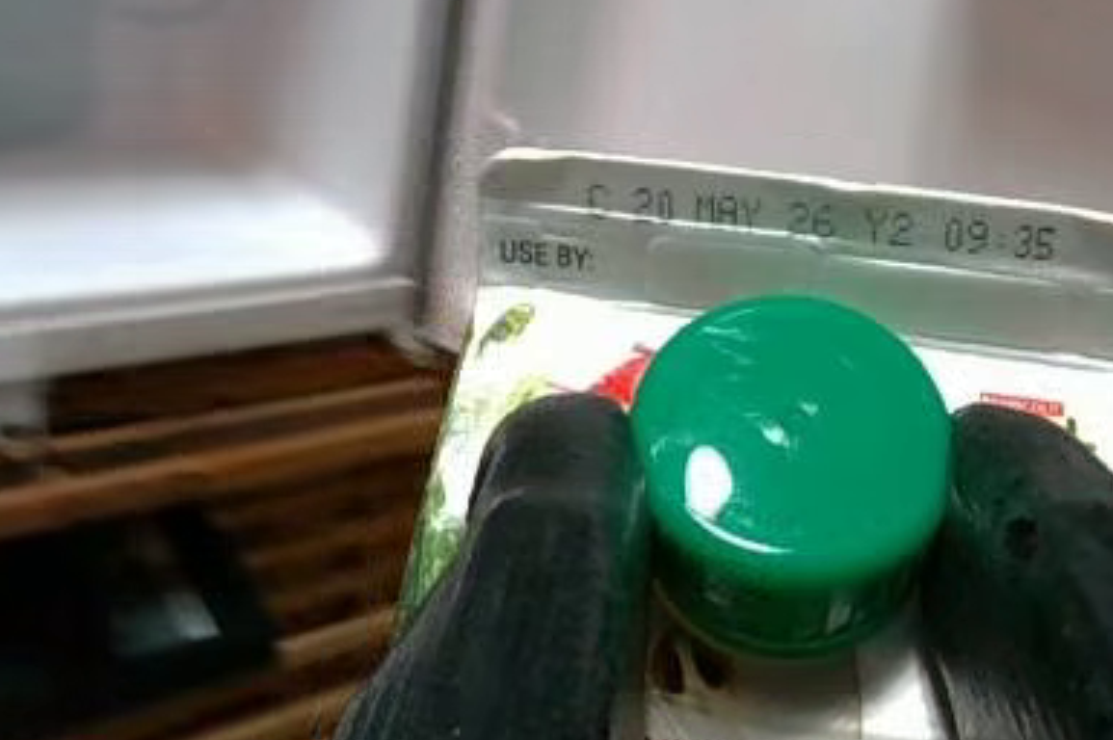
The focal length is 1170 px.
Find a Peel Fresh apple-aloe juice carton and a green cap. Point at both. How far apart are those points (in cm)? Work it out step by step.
Peel Fresh apple-aloe juice carton: at (790, 328), depth ~ 9.9 cm
Green cap: at (790, 426), depth ~ 9.2 cm
Difference across the image ~ 0.8 cm
Depth difference = 9.9 - 9.2 = 0.7 cm
Total distance = sqrt(difference across the image**2 + depth difference**2) = sqrt(0.8**2 + 0.7**2) = 1.1 cm
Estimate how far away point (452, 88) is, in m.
0.510
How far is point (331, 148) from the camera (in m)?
0.566
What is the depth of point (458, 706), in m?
0.061
